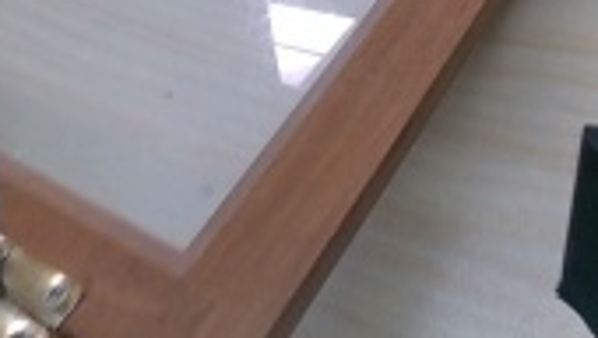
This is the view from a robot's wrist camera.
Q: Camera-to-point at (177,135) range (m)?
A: 0.198 metres.
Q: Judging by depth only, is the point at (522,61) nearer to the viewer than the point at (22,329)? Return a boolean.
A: False
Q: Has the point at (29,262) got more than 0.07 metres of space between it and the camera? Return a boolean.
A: True
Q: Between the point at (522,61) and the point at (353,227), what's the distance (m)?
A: 0.077 metres.
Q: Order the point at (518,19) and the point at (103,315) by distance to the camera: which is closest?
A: The point at (103,315).
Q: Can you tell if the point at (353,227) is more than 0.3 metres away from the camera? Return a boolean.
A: False
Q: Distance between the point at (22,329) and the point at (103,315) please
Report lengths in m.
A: 0.013 metres.
